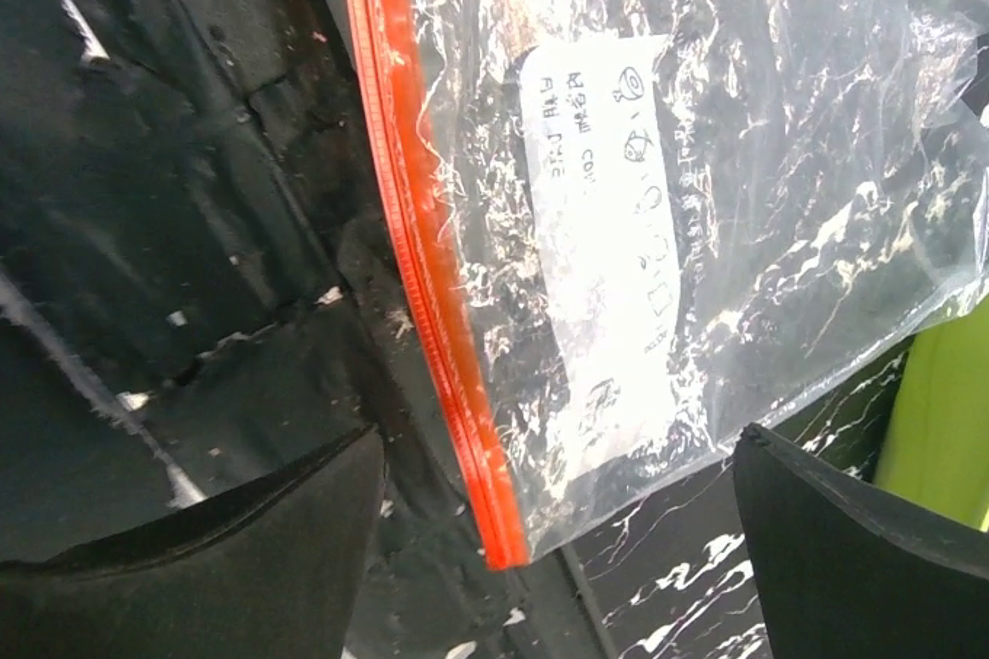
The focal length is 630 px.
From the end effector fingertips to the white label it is ninety-three millimetres.
